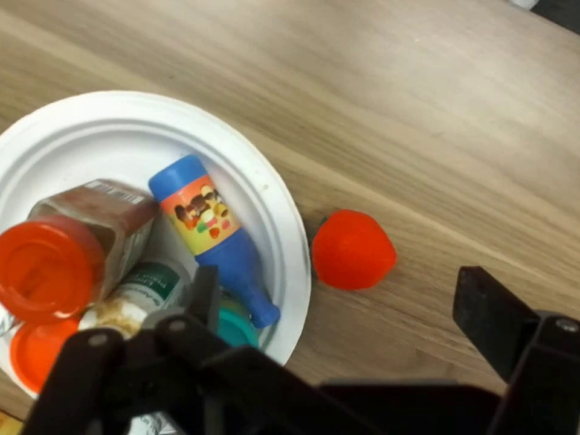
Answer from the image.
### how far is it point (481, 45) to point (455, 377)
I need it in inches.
~8.3 in.

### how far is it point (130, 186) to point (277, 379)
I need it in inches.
~8.2 in.

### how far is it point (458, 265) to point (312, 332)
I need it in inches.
~4.0 in.

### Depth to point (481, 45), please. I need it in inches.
~10.2 in.

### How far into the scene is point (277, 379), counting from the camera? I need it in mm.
~88 mm.

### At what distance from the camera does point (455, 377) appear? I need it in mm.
~306 mm.

